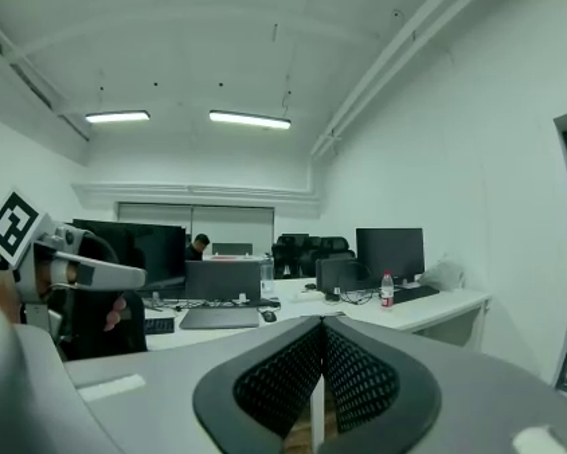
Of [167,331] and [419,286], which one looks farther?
[419,286]

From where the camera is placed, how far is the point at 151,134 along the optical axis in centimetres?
395.2

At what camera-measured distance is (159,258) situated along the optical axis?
3.493 feet

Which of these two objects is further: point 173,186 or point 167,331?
point 173,186

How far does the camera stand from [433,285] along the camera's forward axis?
1.162m

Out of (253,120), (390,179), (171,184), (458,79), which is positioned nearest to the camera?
(458,79)

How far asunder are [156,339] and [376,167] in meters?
2.641

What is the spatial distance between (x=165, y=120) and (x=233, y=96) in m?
1.583

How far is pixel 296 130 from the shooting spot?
3.873m

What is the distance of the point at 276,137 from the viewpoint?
4.232 m

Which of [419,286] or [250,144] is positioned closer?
[419,286]

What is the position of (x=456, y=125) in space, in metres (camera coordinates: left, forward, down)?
(-1.344, 1.133, -0.819)

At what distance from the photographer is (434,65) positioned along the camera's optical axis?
1234 mm

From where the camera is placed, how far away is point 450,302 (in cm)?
88.8

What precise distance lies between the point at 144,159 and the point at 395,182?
477.3 centimetres

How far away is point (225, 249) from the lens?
405.2 cm

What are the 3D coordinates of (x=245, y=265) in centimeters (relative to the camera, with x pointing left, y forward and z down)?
(23.7, 124.4, 23.4)

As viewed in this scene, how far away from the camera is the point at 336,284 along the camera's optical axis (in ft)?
4.283

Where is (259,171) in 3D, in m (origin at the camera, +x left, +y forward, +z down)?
(0.512, 4.202, -1.166)

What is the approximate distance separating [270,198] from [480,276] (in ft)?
12.638

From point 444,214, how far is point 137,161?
5328 mm

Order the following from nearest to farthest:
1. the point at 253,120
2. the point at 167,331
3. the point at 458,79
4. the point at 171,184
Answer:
the point at 167,331
the point at 458,79
the point at 253,120
the point at 171,184

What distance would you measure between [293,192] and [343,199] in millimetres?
1069
